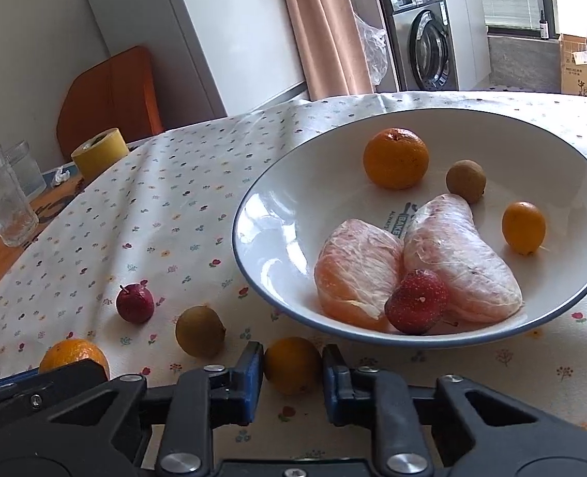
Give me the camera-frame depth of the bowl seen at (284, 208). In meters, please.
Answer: 0.234
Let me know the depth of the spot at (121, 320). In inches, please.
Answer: 8.7
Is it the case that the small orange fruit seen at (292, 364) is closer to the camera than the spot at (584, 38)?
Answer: yes
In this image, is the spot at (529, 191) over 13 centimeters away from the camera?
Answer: yes
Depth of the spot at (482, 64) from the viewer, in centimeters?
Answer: 207.9
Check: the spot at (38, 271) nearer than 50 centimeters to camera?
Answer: yes
